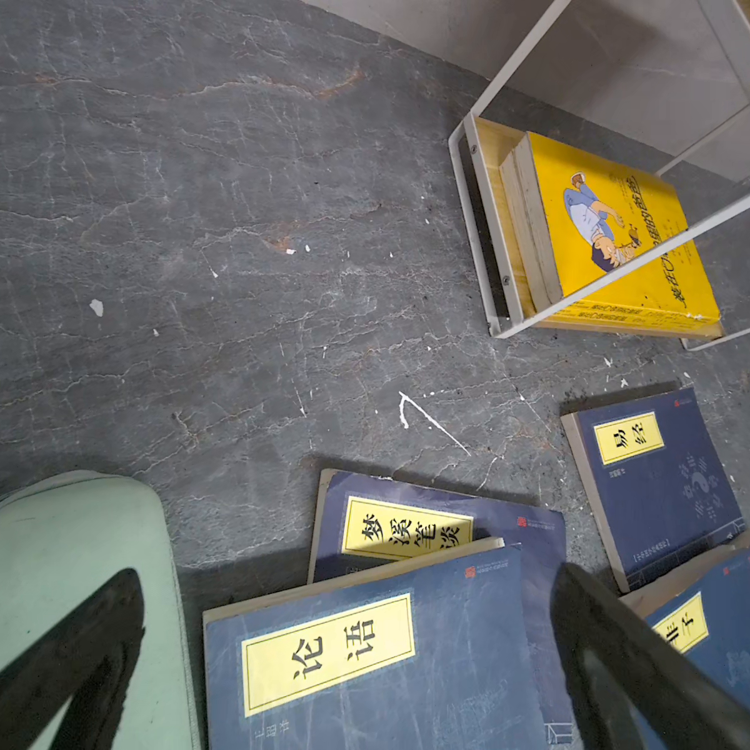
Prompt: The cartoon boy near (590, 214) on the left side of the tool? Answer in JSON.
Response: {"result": false}

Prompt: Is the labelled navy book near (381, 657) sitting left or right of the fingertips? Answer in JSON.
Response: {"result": "right"}

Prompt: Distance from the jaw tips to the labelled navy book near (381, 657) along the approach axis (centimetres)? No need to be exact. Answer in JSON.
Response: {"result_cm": 7}

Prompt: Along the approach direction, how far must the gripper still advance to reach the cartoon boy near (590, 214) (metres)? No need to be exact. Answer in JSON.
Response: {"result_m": 0.31}

